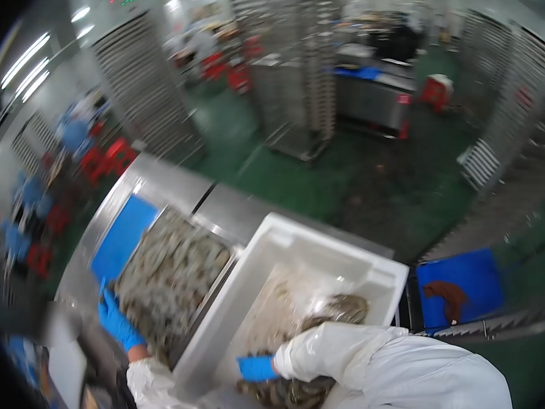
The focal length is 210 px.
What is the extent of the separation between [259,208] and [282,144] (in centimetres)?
120.6

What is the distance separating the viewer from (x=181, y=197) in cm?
106.2

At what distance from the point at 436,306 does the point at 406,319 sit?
0.295 meters

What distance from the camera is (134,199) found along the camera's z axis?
91.9 cm

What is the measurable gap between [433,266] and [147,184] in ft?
5.241

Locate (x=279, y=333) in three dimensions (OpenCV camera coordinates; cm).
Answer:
(1.2, 39.8, 57.3)

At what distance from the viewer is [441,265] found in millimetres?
693

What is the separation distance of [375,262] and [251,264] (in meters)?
0.321

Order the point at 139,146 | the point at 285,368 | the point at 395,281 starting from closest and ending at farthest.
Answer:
the point at 285,368 → the point at 395,281 → the point at 139,146

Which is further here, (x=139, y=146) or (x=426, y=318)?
(x=139, y=146)

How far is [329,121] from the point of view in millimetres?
1710

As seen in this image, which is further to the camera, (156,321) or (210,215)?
(210,215)

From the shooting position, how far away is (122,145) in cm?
205.4

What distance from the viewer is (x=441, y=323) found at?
56.8cm

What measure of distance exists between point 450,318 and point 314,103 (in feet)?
5.169

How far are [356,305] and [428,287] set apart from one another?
425 millimetres

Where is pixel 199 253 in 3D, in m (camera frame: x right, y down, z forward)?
(-0.201, 0.133, 0.553)

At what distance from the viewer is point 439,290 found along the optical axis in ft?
2.113

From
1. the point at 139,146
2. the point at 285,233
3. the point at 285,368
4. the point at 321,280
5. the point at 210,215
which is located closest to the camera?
the point at 285,368

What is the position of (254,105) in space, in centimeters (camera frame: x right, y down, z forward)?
(-22.7, -113.1, 225.2)

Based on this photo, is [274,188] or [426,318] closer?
[426,318]

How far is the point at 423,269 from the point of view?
28.89 inches

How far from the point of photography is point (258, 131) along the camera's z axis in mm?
2122
